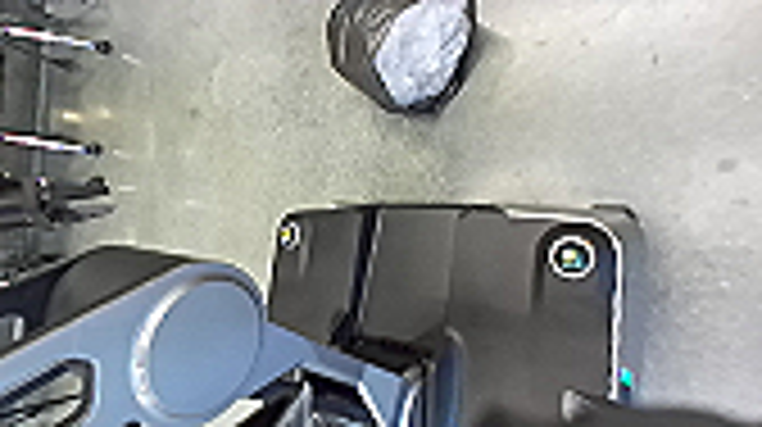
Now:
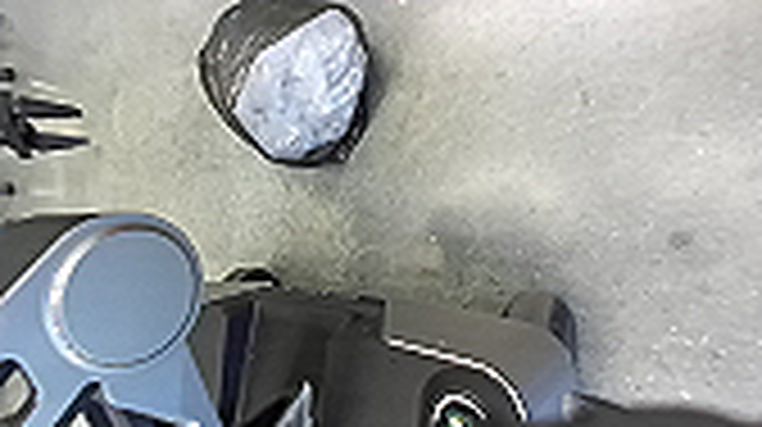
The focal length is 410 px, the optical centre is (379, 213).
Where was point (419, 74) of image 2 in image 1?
[512, 43]
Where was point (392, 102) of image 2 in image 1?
[486, 65]
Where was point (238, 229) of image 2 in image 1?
[332, 175]
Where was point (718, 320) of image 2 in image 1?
[755, 225]
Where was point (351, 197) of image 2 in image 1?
[443, 144]
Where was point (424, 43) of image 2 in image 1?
[518, 17]
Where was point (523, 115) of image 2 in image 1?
[601, 74]
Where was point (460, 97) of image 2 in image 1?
[547, 60]
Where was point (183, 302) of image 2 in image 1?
moved
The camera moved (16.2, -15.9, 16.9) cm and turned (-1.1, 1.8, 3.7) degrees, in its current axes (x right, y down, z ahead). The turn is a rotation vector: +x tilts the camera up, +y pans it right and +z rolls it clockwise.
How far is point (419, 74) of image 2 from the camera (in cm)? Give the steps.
In image 1: (512, 43)
Lens distortion: small
With the camera's turn undone = (512, 43) rotated by (1.1, -1.8, -3.7) degrees = (488, 27)
Shift in x = 488 - 419 = 69 px
Pixels from centre = 488 - 379 = 109 px
Depth = (focal length * move right - pixels from centre * move ahead) / shift = (410 * 16.2 - 109 * 16.9) / 69 = (6642 - 1842.1) / 69 = 4799.9 / 69 = 69.6 cm
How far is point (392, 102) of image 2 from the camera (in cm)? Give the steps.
In image 1: (486, 65)
Lens distortion: small
With the camera's turn undone = (486, 65) rotated by (1.1, -1.8, -3.7) degrees = (463, 51)
Shift in x = 463 - 392 = 71 px
Pixels from centre = 463 - 379 = 84 px
Depth = (focal length * move right - pixels from centre * move ahead) / shift = (410 * 16.2 - 84 * 16.9) / 71 = (6642 - 1419.6) / 71 = 5222.4 / 71 = 73.6 cm
